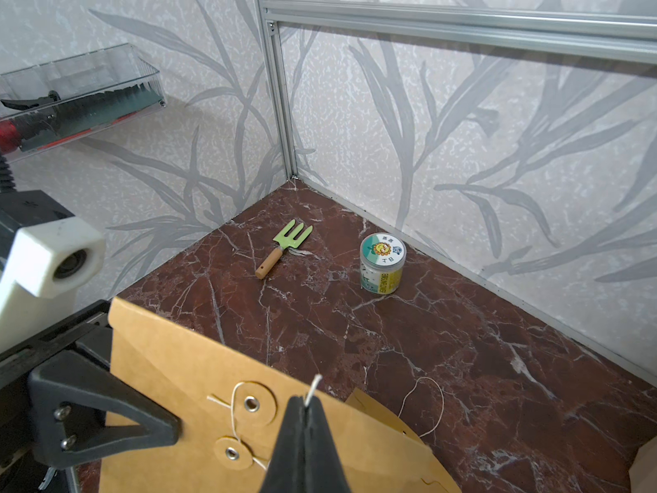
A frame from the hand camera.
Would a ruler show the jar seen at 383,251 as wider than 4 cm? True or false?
True.
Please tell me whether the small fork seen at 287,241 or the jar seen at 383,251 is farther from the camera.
In this photo, of the small fork seen at 287,241 and the jar seen at 383,251, the more distant one is the small fork.
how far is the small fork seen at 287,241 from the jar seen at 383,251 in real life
In the real scene, the jar seen at 383,251 and the small fork seen at 287,241 are separated by 24.5 cm, point to point.
